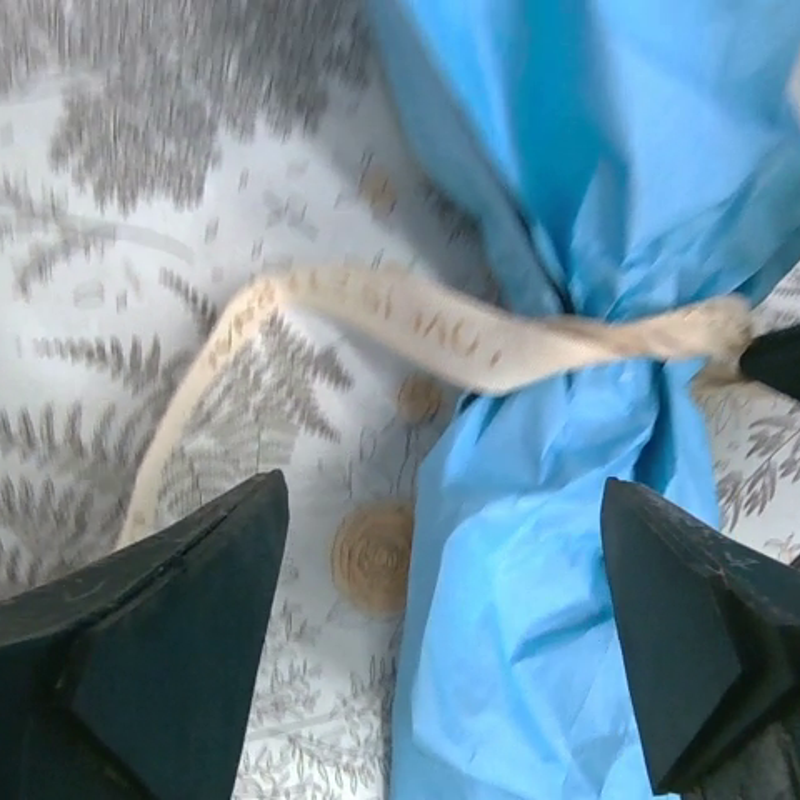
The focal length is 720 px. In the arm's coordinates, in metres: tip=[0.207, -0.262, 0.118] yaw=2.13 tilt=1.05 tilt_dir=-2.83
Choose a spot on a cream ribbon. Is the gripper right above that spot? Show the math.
Cream ribbon: pixel (494, 350)
Going straight down, the gripper lands at: (329, 498)
Error right in the image ≈ 0.038 m
Error up in the image ≈ 0.044 m
Image right, in the arm's axes = (cos(yaw), sin(yaw)) = (cos(2.13), sin(2.13)) = (-0.531, 0.848)
Image up, in the arm's axes = (-sin(yaw), cos(yaw)) = (-0.848, -0.531)
Move = error right * image right + error up * image up = 0.038 * (-0.531, 0.848) + 0.044 * (-0.848, -0.531) = (-0.057, 0.009) m
Target = tip + move = (0.207, -0.262) + (-0.057, 0.009) = (0.150, -0.253) m
Length of the move = sqrt((-0.057)^2 + 0.009^2) = 0.058 m
Lined up (within 0.02 m)? 0.058 >= 0.02, so no
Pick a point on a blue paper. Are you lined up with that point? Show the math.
Blue paper: pixel (600, 125)
Going straight down, the gripper lands at: (329, 498)
Error right in the image ≈ 0.054 m
Error up in the image ≈ 0.103 m
Image right, in the arm's axes = (cos(yaw), sin(yaw)) = (cos(2.13), sin(2.13)) = (-0.531, 0.848)
Image up, in the arm's axes = (-sin(yaw), cos(yaw)) = (-0.848, -0.531)
Move = error right * image right + error up * image up = 0.054 * (-0.531, 0.848) + 0.103 * (-0.848, -0.531) = (-0.116, -0.009) m
Target = tip + move = (0.207, -0.262) + (-0.116, -0.009) = (0.091, -0.271) m
Length of the move = sqrt((-0.116)^2 + (-0.009)^2) = 0.116 m
Lined up (within 0.02 m)? 0.116 >= 0.02, so no
